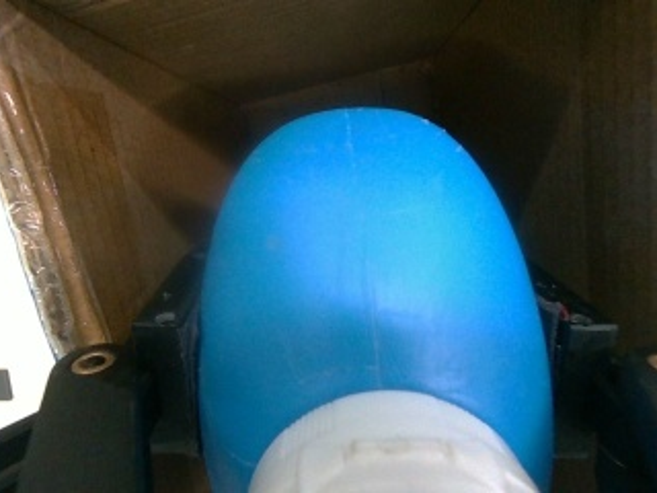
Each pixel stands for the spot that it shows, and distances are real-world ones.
what is distance between pixel (13, 120) and pixel (138, 83)
Reply in plain English.
I'd say 0.044 m.
Check which of pixel (610, 206) and pixel (13, 120) is farther from the camera. Reply in plain English.
My answer is pixel (610, 206).
Which one is deeper in the image, pixel (512, 42) or pixel (68, 68)? Reply in plain English.
Pixel (512, 42) is farther.
Which is nearer to us in this shot, pixel (214, 148) or pixel (138, 83)? Reply in plain English.
Going with pixel (138, 83).
